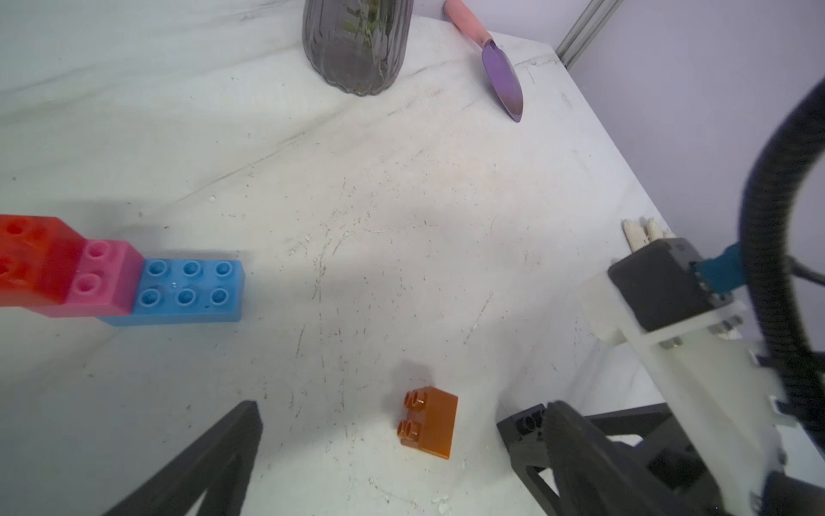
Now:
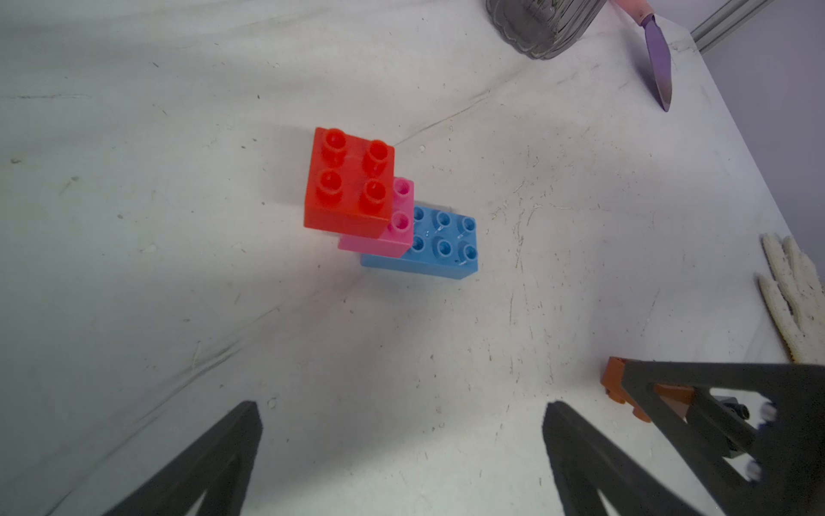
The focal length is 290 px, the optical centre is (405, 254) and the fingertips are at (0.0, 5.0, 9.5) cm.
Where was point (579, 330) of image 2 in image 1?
[385, 350]
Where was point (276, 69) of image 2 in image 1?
[41, 149]
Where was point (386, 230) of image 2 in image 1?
[70, 294]
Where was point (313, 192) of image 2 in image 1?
out of view
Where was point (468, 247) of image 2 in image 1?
[217, 291]
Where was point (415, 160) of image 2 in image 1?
[201, 211]
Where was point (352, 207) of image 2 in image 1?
out of view
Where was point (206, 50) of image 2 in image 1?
out of view
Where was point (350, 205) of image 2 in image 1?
out of view
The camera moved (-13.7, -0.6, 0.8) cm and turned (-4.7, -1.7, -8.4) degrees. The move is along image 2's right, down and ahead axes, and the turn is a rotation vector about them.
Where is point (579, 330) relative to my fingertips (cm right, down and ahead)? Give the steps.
In image 1: (385, 350)
Lens distortion: small
Without the rotation = (385, 350) rotated by (4.7, 1.7, 8.4) degrees = (382, 321)
Disparity in x = 382 - 579 = -197 px
Pixels from centre = 382 - 405 = -23 px
Depth = (focal length * move right - pixels from centre * move ahead) / disparity = (290 * (-13.7) - (-23) * 0.8) / (-197) = (-3973 - (-18.4)) / (-197) = -3954.6 / (-197) = 20.1 cm
Right of the camera: about 12.1 cm
Down from the camera: about 5.0 cm
Offset = (right, down, depth) - fingertips = (12.1, 5.0, 20.1) - (0.0, 5.0, 9.5) = (12.1, 0.0, 10.6) cm
Between the fingers? no
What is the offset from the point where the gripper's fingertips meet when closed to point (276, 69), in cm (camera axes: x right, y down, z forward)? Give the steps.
In image 1: (41, 149)
Lens distortion: small
Without the rotation = (41, 149) rotated by (4.7, 1.7, 8.4) degrees = (69, 73)
Disparity in x = 69 - 276 = -207 px
Pixels from centre = 69 - 405 = -336 px
Depth = (focal length * move right - pixels from centre * move ahead) / disparity = (290 * (-13.7) - (-336) * 0.8) / (-207) = (-3973 - (-268.8)) / (-207) = -3704.2 / (-207) = 17.9 cm
Right of the camera: about -8.0 cm
Down from the camera: about -10.7 cm
Offset = (right, down, depth) - fingertips = (-8.0, -10.7, 17.9) - (0.0, 5.0, 9.5) = (-8.0, -15.7, 8.4) cm
Between the fingers? no
